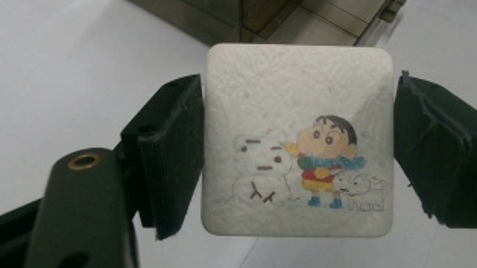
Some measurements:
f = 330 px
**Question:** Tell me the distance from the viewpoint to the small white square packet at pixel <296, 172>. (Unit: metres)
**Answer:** Around 0.090m.

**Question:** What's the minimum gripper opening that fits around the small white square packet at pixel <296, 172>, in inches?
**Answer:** Around 2.0in.

